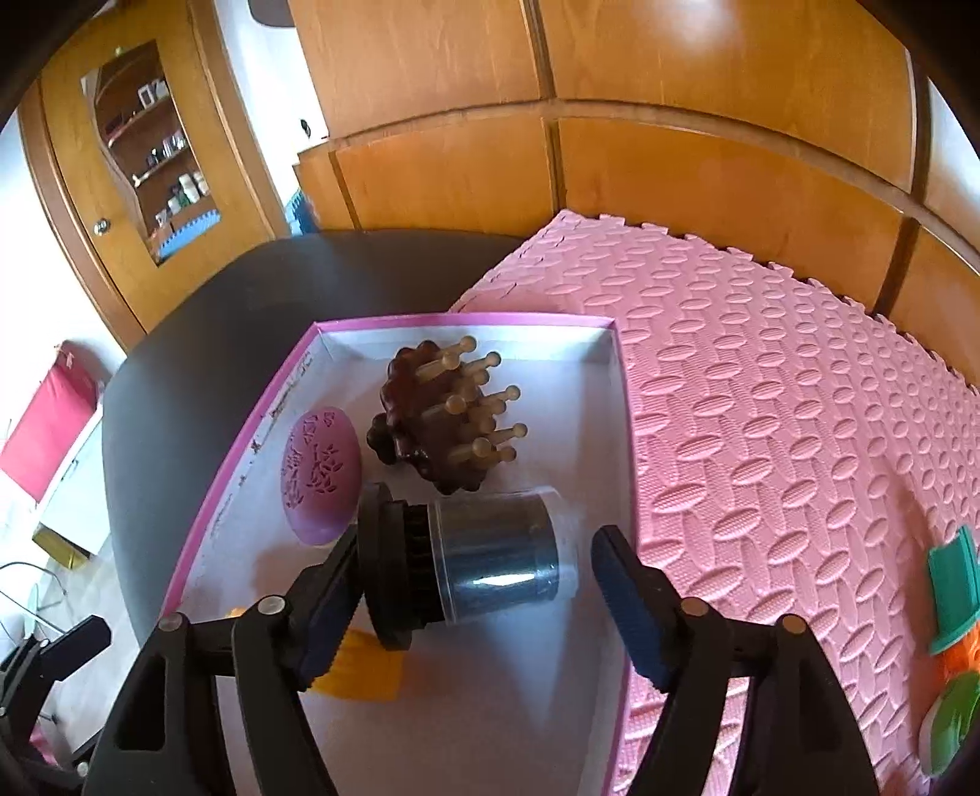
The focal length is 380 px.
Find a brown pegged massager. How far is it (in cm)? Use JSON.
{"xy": [451, 423], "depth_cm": 13.3}
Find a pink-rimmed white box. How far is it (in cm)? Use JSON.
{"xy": [588, 380], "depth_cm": 19.3}
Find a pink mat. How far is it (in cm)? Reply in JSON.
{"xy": [797, 429], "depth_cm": 15.7}
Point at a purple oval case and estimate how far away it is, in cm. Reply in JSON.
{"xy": [320, 476], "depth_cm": 14.8}
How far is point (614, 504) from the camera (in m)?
0.149
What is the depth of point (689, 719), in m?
0.041
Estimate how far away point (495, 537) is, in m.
0.106
